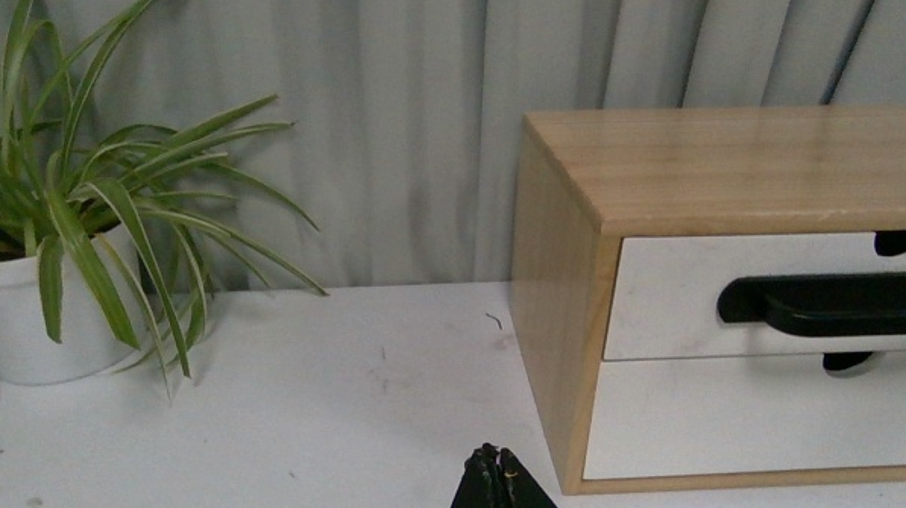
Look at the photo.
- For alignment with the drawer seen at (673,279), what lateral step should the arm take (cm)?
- 12.9 cm to the right.
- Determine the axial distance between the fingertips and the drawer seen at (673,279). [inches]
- Approximately 8.6 in.
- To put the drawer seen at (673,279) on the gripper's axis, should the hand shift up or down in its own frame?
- Down.
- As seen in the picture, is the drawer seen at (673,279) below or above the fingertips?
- Above.
